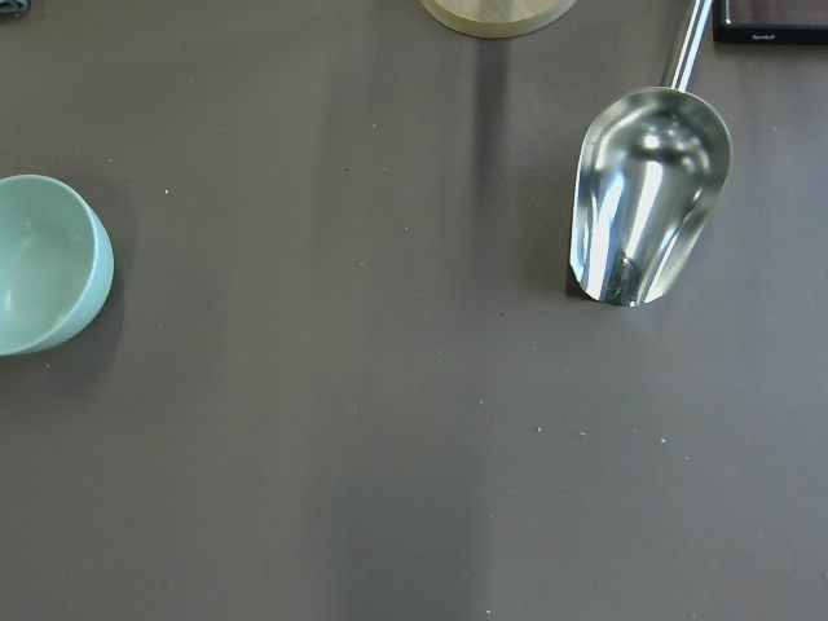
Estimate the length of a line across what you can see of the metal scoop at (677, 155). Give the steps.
Real size ≈ 9.7 cm
Opposite edges: (584, 139), (729, 164)
Size in the image = √((729 - 584)² + (164 - 139)²) = 147 px
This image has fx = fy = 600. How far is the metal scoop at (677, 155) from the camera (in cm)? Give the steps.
Depth = focal length × real size / size in the image = 600 × 9.7 / 147 = 39.6 cm
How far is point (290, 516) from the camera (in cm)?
41.3
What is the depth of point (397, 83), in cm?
48.6
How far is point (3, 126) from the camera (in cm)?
52.1
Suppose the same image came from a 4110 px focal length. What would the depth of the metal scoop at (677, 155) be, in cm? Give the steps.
Depth = focal length × real size / size in the image = 4110 × 9.7 / 147 = 271.2 cm
